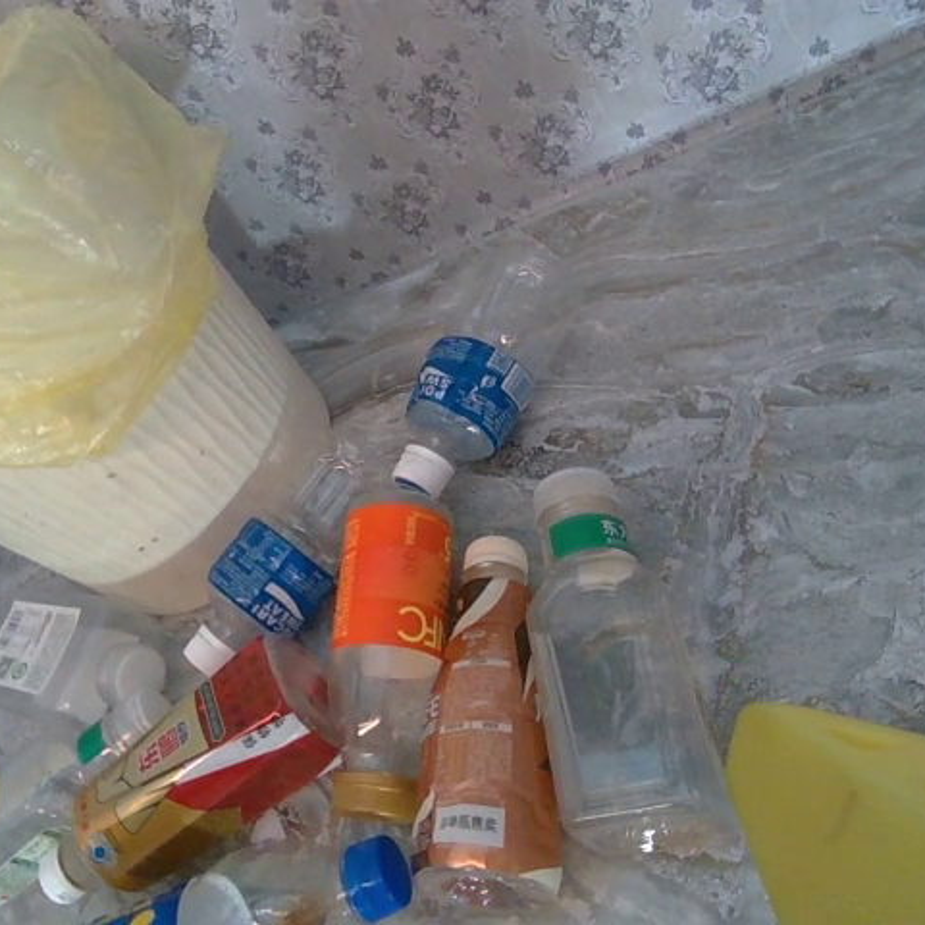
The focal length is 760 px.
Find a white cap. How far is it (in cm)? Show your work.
Pixel: (419, 467)
Edges: (401, 458), (446, 481)
Apparent size = sqrt((446 - 401)**2 + (481 - 458)**2) = 51 px
Physical size ~ 2.8 cm
Depth = focal length * physical size / apparent size = 760 * 2.8 / 51 = 41.7 cm
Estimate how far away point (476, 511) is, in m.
0.438
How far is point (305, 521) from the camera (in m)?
0.502
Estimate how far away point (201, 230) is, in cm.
37.7
